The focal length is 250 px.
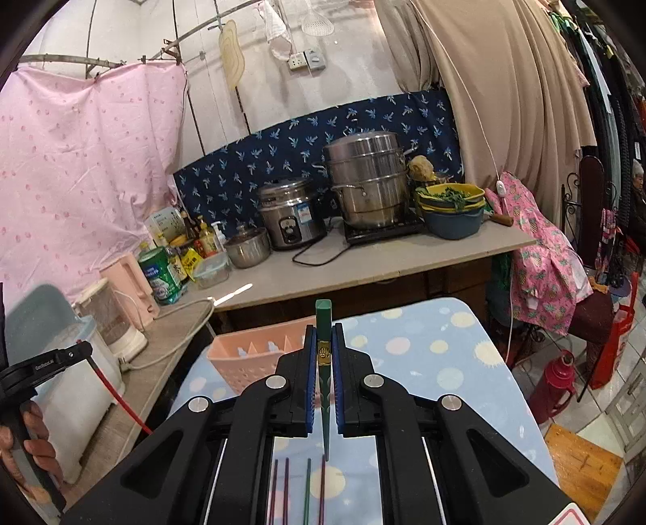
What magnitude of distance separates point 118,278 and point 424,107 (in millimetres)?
1370

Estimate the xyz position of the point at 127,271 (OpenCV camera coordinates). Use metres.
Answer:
(-0.626, 0.001, 0.614)

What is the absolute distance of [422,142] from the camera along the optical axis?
969 mm

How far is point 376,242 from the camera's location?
0.859 m

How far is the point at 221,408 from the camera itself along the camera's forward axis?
2.56 inches

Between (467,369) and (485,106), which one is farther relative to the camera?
(485,106)

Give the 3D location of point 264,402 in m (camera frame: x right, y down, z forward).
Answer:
(-0.017, 0.037, 0.063)

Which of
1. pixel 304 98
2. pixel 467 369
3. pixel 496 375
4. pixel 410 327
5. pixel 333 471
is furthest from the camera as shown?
pixel 304 98

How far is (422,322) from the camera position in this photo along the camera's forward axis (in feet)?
1.631

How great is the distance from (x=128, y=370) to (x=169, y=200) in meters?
0.968

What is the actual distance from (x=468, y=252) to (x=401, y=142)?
2.167ft

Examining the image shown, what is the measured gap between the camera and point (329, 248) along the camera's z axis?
916 mm

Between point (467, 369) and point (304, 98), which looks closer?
point (467, 369)

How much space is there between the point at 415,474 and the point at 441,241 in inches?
31.87

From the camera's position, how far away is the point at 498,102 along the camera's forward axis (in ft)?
2.353

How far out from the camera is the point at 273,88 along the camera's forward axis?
1.003 metres

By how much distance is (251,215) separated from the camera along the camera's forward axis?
124.9cm
